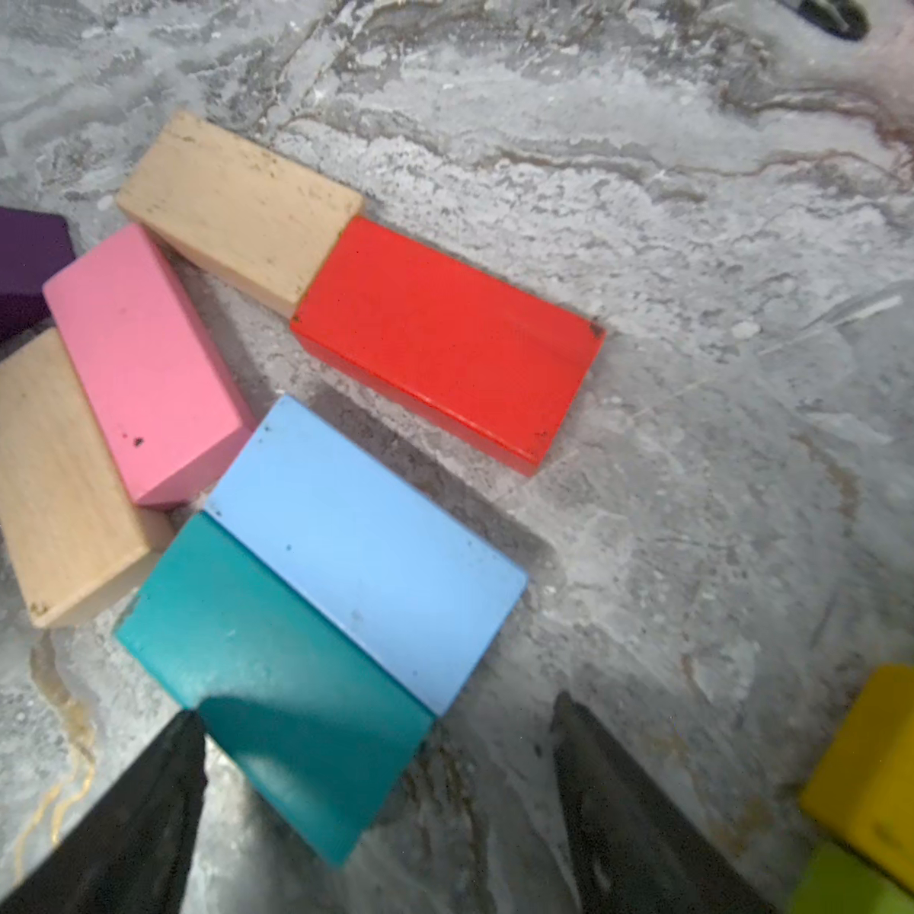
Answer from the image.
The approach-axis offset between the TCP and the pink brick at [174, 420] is 3.6 cm.
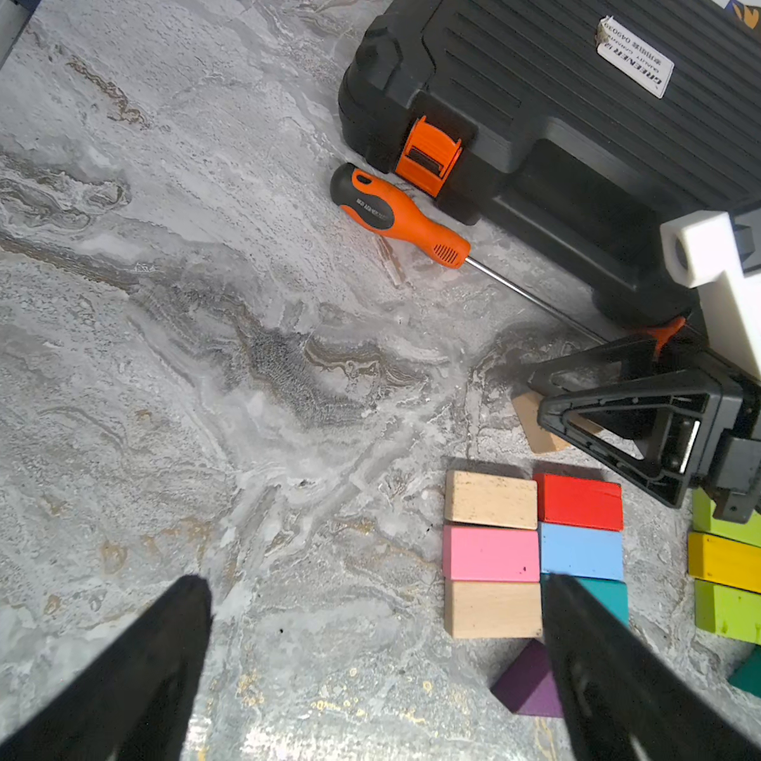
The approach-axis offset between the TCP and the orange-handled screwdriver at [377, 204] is 24.7 cm.
